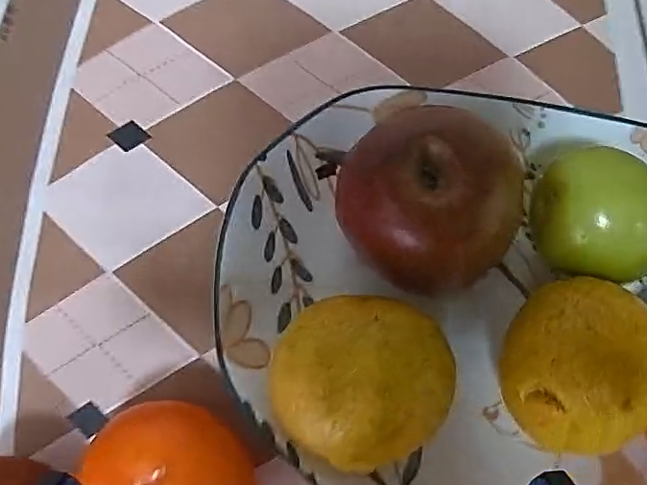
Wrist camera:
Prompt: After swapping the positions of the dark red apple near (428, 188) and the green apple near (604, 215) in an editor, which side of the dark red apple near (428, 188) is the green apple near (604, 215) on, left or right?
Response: left

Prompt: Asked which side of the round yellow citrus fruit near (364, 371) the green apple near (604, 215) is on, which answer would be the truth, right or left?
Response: right

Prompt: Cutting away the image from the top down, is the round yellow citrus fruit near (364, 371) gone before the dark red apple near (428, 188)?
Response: no

